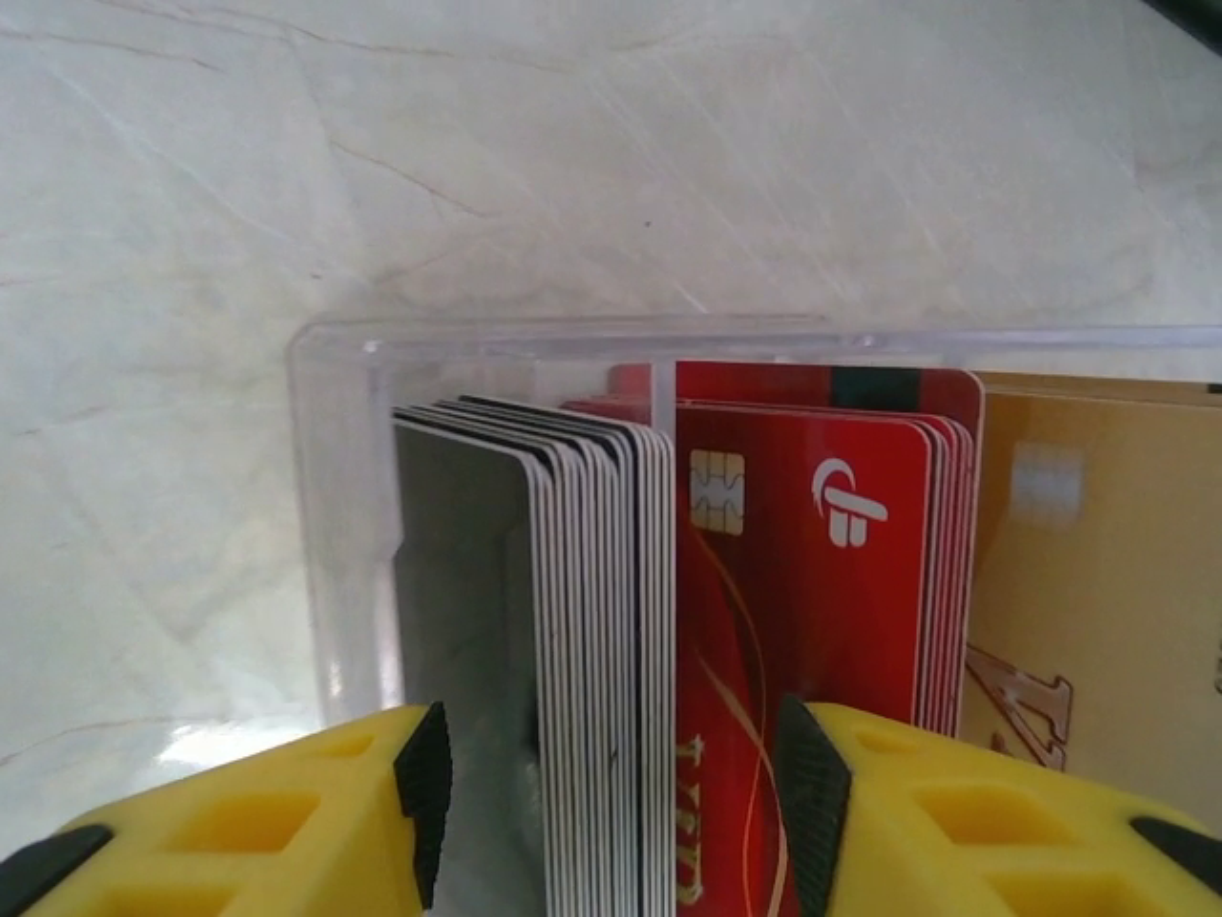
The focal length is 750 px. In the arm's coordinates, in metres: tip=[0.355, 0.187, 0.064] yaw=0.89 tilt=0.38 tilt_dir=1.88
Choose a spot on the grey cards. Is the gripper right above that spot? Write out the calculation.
Grey cards: at (575, 633)
Where the gripper would land: (613, 744)
Error right in the image ≈ -0.005 m
Error up in the image ≈ 0.015 m
Image right, in the arm's axes = (cos(yaw), sin(yaw)) = (cos(0.89), sin(0.89)) = (0.629, 0.777)
Image up, in the arm's axes = (-sin(yaw), cos(yaw)) = (-0.777, 0.629)
Move = error right × image right + error up × image up = -0.005 × (0.629, 0.777) + 0.015 × (-0.777, 0.629) = (-0.015, 0.006) m
New position = tip + move = (0.355, 0.187) + (-0.015, 0.006) = (0.340, 0.193) m
Distance to move = √((-0.015)² + 0.006²) = 0.016 m
Lined up (within 0.02 m)? 0.016 < 0.02, so yes
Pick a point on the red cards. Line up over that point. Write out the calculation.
Red cards: at (802, 575)
Where the gripper would land: (613, 744)
Error right in the image ≈ 0.024 m
Error up in the image ≈ 0.020 m
Image right, in the arm's axes = (cos(yaw), sin(yaw)) = (cos(0.89), sin(0.89)) = (0.629, 0.777)
Image up, in the arm's axes = (-sin(yaw), cos(yaw)) = (-0.777, 0.629)
Move = error right × image right + error up × image up = 0.024 × (0.629, 0.777) + 0.020 × (-0.777, 0.629) = (0.000, 0.031) m
New position = tip + move = (0.355, 0.187) + (0.000, 0.031) = (0.355, 0.218) m
Distance to move = √(0.000² + 0.031²) = 0.031 m
Already lined up (within 0.02 m)? 0.031 ≥ 0.02, so no
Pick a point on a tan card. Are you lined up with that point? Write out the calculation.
Tan card: at (1089, 575)
Where the gripper would land: (613, 744)
Error right in the image ≈ 0.056 m
Error up in the image ≈ 0.020 m
Image right, in the arm's axes = (cos(yaw), sin(yaw)) = (cos(0.89), sin(0.89)) = (0.629, 0.777)
Image up, in the arm's axes = (-sin(yaw), cos(yaw)) = (-0.777, 0.629)
Move = error right × image right + error up × image up = 0.056 × (0.629, 0.777) + 0.020 × (-0.777, 0.629) = (0.020, 0.056) m
New position = tip + move = (0.355, 0.187) + (0.020, 0.056) = (0.375, 0.243) m
Distance to move = √(0.020² + 0.056²) = 0.059 m
Lined up (within 0.02 m)? 0.059 ≥ 0.02, so no
